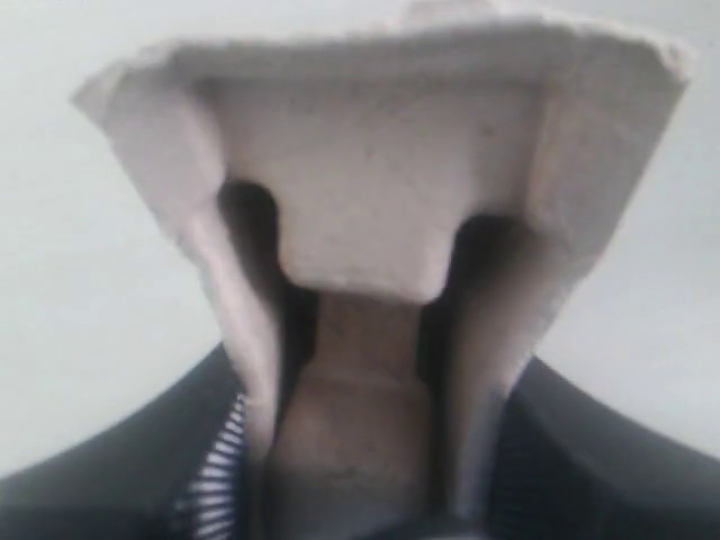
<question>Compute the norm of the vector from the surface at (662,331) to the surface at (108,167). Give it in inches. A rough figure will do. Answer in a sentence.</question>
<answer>distance from the surface at (662,331) to the surface at (108,167) is roughly 16 inches</answer>
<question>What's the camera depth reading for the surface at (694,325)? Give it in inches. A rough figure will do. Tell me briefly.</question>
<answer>The depth at the surface at (694,325) is 12 inches.</answer>
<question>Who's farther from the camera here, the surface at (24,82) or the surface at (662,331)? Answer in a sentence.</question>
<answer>Ranking the surface at (24,82) and the surface at (662,331) by depth, the farther comes out as the surface at (24,82).</answer>
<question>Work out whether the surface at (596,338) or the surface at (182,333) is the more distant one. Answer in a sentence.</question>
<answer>Between the surface at (596,338) and the surface at (182,333), the more distant from the lens is the surface at (182,333).</answer>
